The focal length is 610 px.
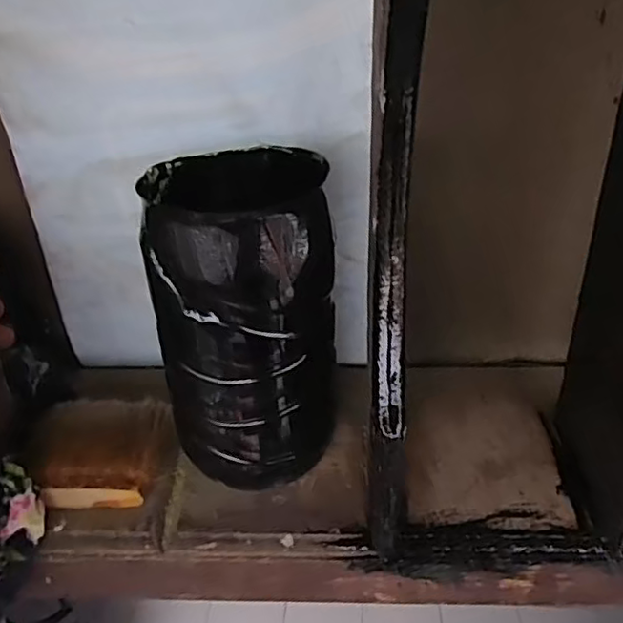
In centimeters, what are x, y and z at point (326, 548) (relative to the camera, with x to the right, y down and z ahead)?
(0.7, 11.1, 29.1)

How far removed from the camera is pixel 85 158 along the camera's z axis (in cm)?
33.5

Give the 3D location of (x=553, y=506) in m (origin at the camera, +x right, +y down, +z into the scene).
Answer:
(0.117, 0.094, 0.301)

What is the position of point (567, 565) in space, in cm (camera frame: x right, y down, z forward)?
(11.8, 11.7, 28.9)

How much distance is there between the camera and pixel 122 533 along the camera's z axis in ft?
0.969

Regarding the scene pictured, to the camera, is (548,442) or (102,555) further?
(548,442)

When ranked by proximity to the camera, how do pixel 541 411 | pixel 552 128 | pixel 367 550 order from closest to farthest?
pixel 367 550
pixel 552 128
pixel 541 411

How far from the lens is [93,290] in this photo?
378 mm

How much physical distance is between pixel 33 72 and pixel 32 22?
0.024 m

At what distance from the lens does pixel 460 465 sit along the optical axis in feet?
1.063

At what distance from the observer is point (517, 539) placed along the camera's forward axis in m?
0.289

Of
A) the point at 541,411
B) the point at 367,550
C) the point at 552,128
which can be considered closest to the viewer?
the point at 367,550

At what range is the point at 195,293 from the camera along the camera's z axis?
24.8cm

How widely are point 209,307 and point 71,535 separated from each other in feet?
0.466

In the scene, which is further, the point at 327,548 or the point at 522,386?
the point at 522,386

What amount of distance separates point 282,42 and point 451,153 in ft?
0.362

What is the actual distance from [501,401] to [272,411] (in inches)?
5.58

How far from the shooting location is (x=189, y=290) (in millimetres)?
248

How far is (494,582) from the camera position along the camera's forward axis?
0.973 ft

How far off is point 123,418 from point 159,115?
163 mm

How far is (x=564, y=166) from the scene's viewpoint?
1.061 feet

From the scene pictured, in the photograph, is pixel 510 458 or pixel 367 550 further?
pixel 510 458

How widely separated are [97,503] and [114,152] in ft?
0.608
